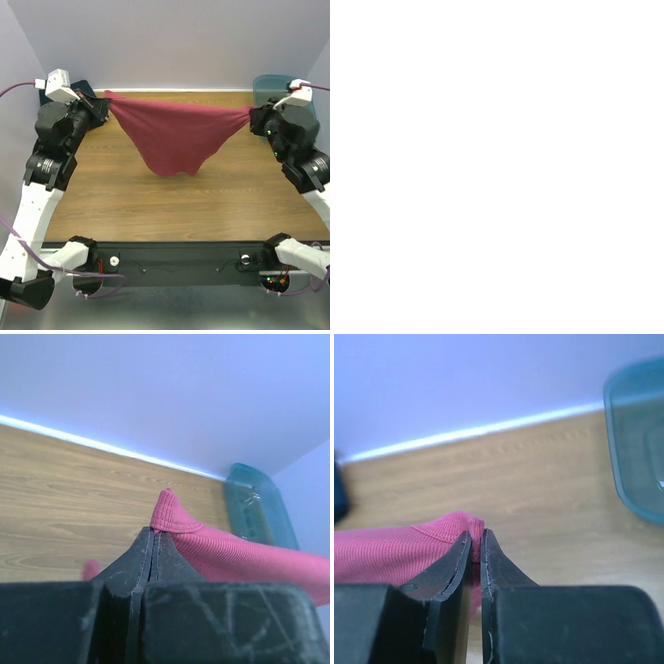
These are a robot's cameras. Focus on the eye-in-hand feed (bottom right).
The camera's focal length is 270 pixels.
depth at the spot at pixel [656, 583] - 17 inches
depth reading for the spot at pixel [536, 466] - 24 inches
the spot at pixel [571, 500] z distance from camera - 22 inches
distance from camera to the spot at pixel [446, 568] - 4 inches
